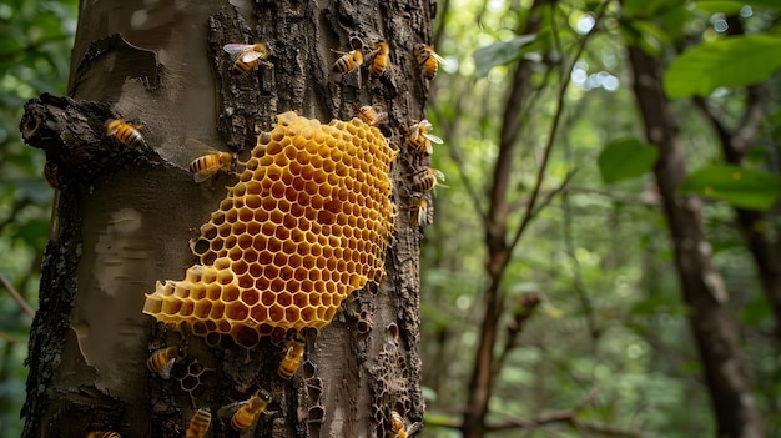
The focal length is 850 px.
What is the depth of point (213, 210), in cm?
26.7
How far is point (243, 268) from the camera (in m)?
0.26
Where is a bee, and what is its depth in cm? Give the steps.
Pixel: (246, 409)
Opposite edges: (223, 417), (270, 396)
Apparent size = sqrt((270 - 223)**2 + (417 - 396)**2) = 51 px
Physical size ~ 1.5 cm
Distance = focal length * physical size / apparent size = 850 * 1.5 / 51 = 25.0 cm
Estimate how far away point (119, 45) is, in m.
0.28
